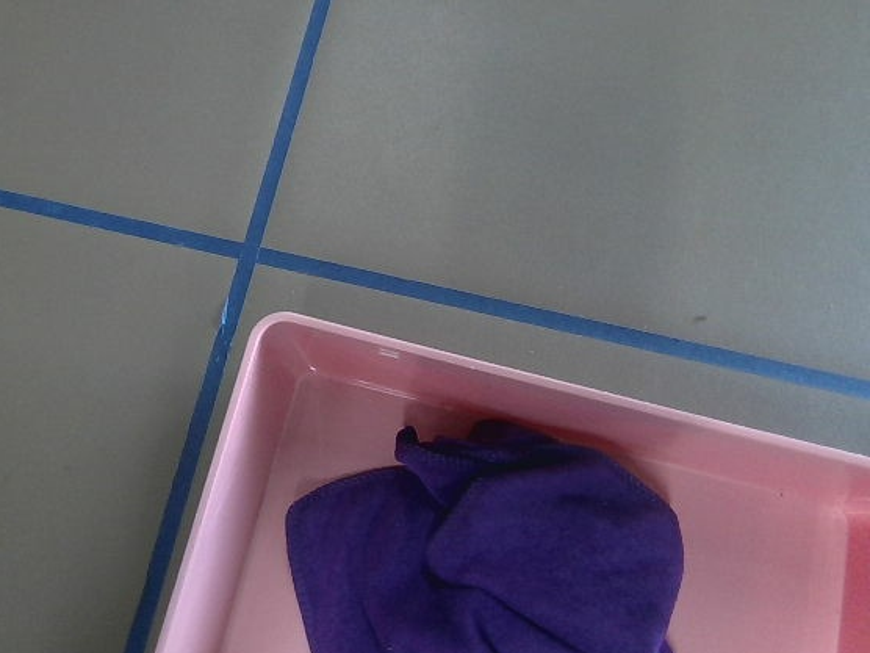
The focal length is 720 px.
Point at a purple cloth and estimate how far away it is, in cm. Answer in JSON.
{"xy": [506, 547], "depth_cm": 35.1}
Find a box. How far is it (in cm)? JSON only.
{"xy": [773, 508], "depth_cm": 38.1}
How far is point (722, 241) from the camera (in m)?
0.422
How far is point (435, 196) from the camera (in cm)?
43.0
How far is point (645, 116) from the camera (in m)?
0.442
